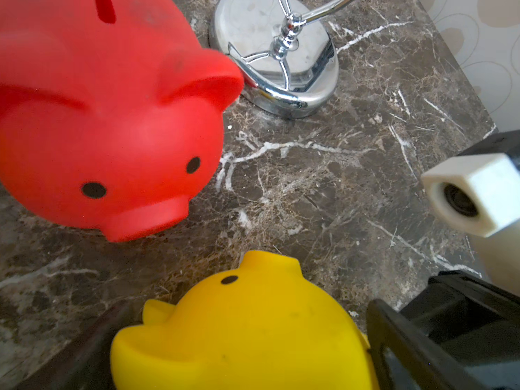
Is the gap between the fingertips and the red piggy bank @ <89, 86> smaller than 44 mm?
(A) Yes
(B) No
(B)
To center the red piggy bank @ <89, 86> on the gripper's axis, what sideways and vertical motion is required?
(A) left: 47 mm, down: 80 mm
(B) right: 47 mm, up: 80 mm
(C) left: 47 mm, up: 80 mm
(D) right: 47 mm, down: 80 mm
(C)
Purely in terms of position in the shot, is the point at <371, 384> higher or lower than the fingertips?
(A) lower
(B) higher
(A)
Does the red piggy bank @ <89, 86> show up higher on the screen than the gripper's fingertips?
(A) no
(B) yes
(B)
